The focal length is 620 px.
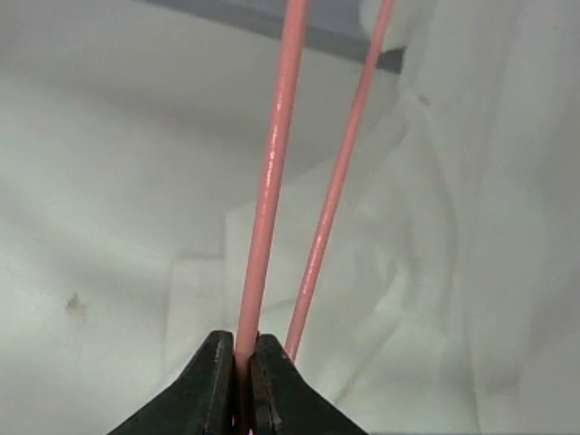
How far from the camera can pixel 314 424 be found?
88mm

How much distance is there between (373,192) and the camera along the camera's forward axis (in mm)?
440

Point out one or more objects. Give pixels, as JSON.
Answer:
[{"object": "coral-pink hanger", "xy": [278, 122]}]

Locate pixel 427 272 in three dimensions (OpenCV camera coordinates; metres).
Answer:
(0.092, 0.037, 0.419)

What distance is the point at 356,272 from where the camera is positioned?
0.40 m

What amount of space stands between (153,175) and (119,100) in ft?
0.24

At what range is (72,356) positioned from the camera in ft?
1.29

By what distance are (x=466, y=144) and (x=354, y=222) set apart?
0.292ft

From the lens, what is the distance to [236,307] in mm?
403

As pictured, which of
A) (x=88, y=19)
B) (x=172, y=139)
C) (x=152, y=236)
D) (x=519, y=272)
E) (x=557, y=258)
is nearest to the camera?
(x=557, y=258)

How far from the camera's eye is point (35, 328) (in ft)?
1.31

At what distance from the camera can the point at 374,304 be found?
406 millimetres

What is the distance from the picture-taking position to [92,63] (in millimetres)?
489

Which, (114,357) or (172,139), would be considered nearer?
(114,357)

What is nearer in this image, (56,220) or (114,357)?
(114,357)

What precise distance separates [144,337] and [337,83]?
0.803 feet

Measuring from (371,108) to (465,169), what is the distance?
109 millimetres

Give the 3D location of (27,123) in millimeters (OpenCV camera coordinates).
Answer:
(-202, -72, 463)
